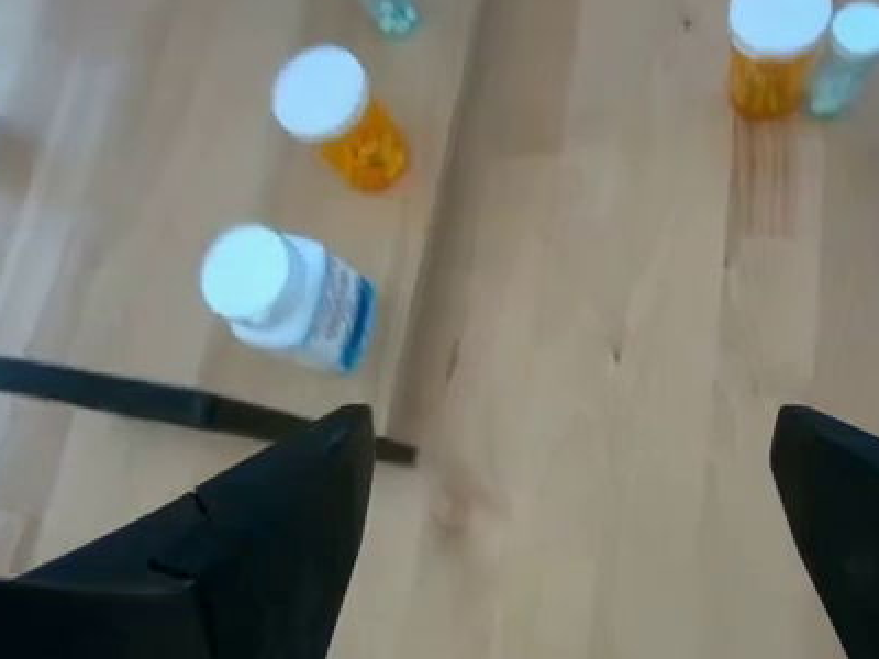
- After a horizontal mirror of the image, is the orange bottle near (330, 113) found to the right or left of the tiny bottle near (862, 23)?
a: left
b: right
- b
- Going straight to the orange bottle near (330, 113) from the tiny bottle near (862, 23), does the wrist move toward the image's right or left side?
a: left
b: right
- a
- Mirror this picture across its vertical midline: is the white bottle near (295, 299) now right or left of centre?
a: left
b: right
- b
